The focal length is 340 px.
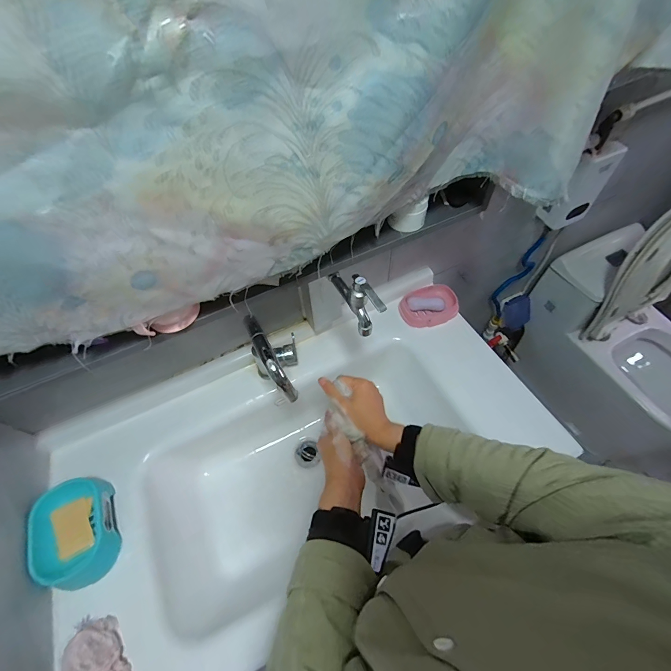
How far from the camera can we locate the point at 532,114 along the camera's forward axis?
0.40m

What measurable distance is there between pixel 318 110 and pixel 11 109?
0.23 metres

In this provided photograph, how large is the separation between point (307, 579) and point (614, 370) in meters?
1.23

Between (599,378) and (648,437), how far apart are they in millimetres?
363

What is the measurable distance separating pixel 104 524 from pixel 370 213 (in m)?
0.65

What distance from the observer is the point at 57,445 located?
636mm

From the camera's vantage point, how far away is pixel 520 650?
23.5cm

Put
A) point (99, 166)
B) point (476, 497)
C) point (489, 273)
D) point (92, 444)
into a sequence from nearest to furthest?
point (99, 166), point (476, 497), point (92, 444), point (489, 273)

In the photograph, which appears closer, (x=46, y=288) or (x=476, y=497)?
(x=46, y=288)

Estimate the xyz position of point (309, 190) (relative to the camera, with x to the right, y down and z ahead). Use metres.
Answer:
(-0.027, -0.153, 0.364)

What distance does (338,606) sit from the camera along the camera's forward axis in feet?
1.15

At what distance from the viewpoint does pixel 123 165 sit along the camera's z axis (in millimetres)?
284

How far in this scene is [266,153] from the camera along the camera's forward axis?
1.063 feet

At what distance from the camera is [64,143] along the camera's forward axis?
0.844 feet

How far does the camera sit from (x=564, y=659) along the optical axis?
0.706ft

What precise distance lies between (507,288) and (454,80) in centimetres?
97.9

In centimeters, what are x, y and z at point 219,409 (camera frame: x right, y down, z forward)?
(-25.3, 16.1, 75.2)

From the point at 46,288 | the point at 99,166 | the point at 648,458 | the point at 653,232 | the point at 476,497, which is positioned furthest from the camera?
the point at 648,458

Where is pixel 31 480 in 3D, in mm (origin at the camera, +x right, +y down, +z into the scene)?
(-535, 255, 607)

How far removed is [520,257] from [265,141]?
1003 mm

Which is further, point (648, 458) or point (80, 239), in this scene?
point (648, 458)

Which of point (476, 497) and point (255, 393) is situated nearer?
point (476, 497)

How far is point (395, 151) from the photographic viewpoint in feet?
1.18
